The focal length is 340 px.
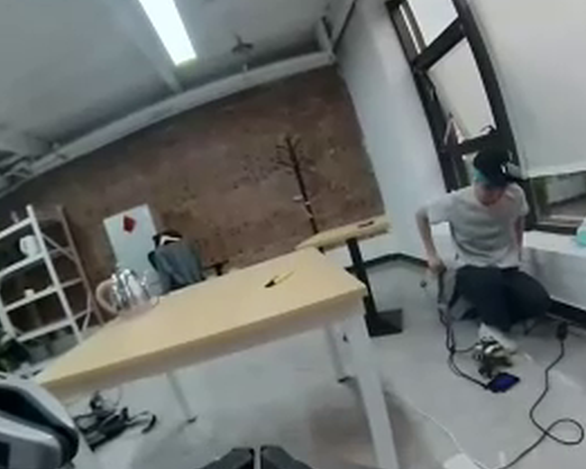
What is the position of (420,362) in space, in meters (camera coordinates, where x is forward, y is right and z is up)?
(1.611, 0.665, -0.634)

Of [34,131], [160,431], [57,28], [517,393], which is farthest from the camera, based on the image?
[34,131]

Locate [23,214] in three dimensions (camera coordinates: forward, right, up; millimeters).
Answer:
(3231, -3046, 336)

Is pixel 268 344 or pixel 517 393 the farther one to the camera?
pixel 268 344

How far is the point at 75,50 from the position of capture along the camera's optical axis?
2.214m

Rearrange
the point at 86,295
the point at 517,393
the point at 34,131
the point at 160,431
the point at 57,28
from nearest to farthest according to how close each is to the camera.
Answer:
the point at 517,393, the point at 160,431, the point at 57,28, the point at 34,131, the point at 86,295

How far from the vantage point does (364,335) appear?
77.3 centimetres

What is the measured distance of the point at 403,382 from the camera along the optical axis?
4.850ft

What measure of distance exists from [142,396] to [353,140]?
3253mm

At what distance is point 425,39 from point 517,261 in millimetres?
2027

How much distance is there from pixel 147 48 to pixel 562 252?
10.017 ft

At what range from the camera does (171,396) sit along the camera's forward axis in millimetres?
1952

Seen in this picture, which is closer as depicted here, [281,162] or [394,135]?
[394,135]

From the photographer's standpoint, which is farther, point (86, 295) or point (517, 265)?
point (86, 295)

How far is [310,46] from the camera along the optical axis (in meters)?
3.642

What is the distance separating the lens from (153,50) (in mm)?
2537

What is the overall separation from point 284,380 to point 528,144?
2.080m

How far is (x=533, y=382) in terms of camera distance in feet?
3.829

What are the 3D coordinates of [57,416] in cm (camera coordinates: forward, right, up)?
(16.6, -15.0, -11.2)

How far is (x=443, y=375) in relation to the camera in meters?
1.439

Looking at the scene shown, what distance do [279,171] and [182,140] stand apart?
111.5 centimetres

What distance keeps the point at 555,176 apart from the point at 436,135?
115.9 cm

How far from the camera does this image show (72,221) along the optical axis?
3.506 m
